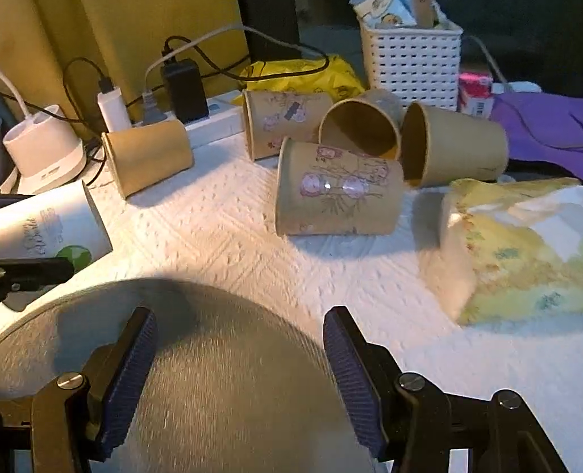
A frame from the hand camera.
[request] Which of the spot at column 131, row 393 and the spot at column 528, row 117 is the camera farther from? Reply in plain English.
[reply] Probably the spot at column 528, row 117.
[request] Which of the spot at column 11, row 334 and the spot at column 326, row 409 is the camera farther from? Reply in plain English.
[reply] Probably the spot at column 11, row 334.
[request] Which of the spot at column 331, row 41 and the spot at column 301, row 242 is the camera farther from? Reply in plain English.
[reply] Probably the spot at column 331, row 41.
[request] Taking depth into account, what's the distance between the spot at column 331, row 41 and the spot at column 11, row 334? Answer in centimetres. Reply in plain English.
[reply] Best guess: 51.0 cm.
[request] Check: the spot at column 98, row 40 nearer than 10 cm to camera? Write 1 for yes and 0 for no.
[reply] 0
